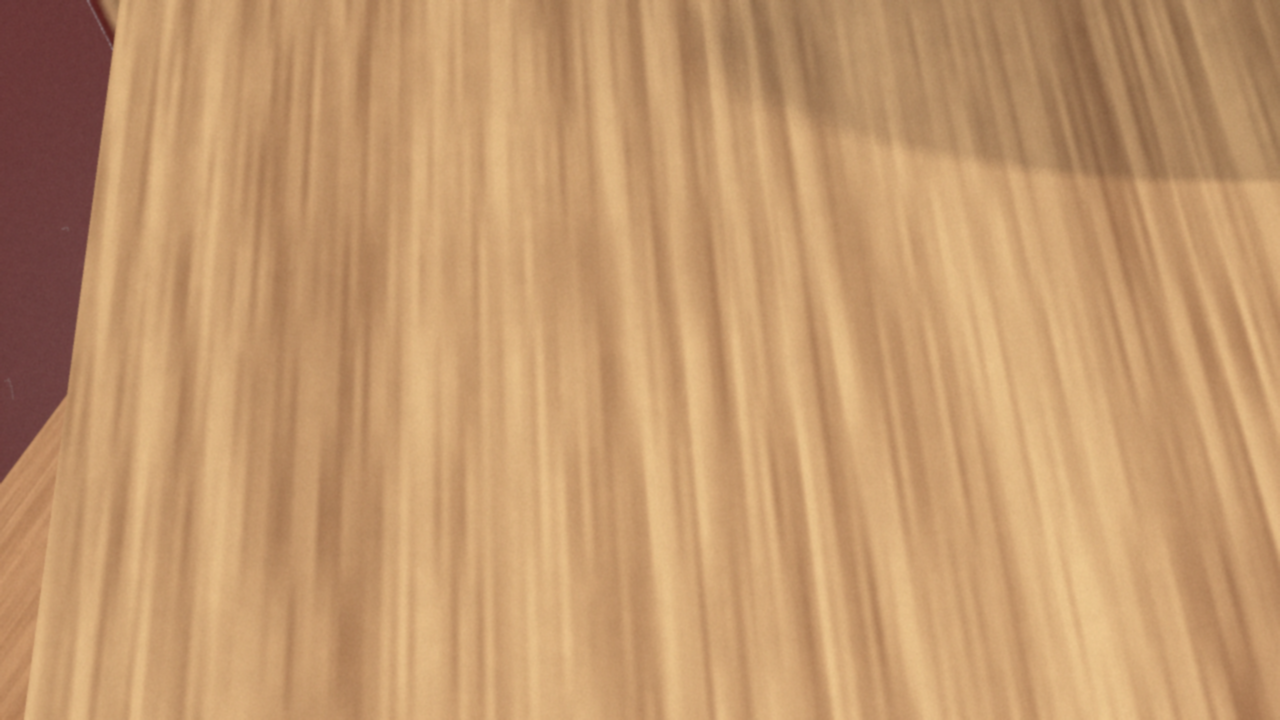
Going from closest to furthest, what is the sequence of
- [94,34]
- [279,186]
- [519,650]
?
[519,650] < [279,186] < [94,34]

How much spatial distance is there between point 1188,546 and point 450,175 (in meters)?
0.105

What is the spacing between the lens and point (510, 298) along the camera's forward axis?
18.6 centimetres

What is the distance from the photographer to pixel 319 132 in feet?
0.653

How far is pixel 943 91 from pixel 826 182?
2.3 cm

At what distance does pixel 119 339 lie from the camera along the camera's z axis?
0.184 m

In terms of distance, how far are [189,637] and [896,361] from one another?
0.301 feet

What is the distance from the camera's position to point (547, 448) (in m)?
0.177

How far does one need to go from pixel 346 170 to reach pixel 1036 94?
0.316 ft

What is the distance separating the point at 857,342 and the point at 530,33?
0.219 ft

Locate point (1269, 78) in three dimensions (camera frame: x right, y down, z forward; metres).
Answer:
(0.089, -0.040, 0.202)

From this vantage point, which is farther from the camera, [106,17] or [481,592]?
[106,17]

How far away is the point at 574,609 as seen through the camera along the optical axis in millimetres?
167

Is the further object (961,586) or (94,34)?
(94,34)

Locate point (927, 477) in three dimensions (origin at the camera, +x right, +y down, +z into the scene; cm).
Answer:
(3.5, 1.4, 17.4)

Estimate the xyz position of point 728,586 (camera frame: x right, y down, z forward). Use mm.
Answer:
(10, 27, 168)

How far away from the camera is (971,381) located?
0.180m

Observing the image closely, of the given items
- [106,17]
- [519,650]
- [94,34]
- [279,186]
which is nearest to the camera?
[519,650]

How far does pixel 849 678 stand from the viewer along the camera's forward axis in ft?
0.535

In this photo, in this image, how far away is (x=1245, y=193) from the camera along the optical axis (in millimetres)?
193

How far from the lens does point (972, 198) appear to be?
0.193 metres

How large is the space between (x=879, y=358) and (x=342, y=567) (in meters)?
0.071
